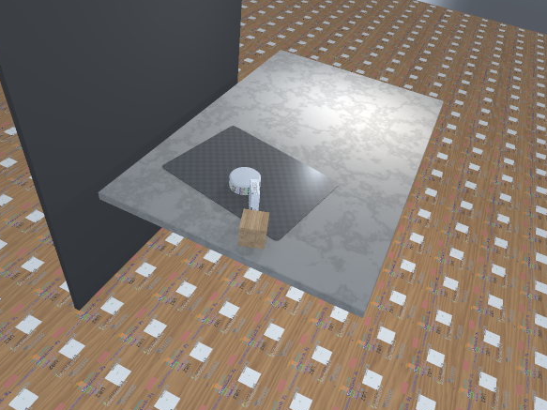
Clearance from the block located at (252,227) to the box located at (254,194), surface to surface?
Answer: 4 centimeters.
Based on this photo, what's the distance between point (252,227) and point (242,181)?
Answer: 19 centimeters.
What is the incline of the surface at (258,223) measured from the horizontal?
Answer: 0°.
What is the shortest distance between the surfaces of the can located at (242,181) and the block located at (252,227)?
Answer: 11 centimeters.
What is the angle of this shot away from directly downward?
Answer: 47°.
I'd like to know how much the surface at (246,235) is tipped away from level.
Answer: 90°.
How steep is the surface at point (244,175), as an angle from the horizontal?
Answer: 0°.
